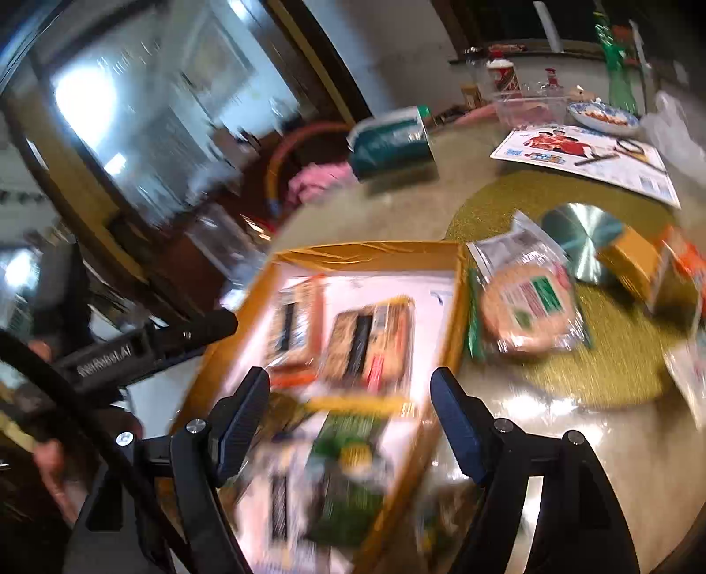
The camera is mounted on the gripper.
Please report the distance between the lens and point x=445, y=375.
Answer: 101 mm
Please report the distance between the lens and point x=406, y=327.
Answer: 200 mm
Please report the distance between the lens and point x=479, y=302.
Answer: 185 mm
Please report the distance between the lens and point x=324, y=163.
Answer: 1375 mm
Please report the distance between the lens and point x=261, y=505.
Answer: 147 mm
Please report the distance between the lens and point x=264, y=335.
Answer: 296 mm
